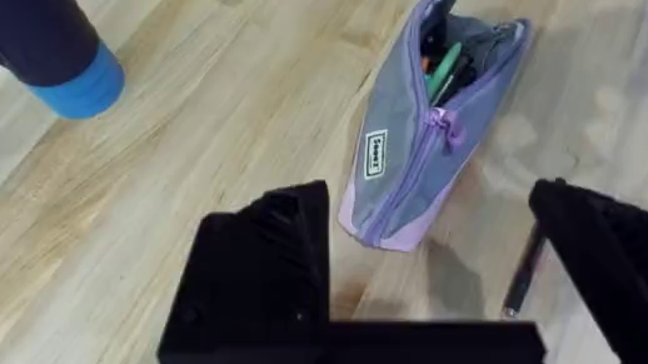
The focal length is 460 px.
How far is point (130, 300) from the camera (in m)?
0.36
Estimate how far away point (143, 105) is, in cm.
43.0
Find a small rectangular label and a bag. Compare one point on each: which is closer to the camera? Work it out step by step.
Small rectangular label: pixel (375, 138), depth: about 36.4 cm
Bag: pixel (420, 136), depth: about 32.4 cm
Comparison: 32.4 < 36.4
Closer to the camera: bag
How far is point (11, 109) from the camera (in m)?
0.42
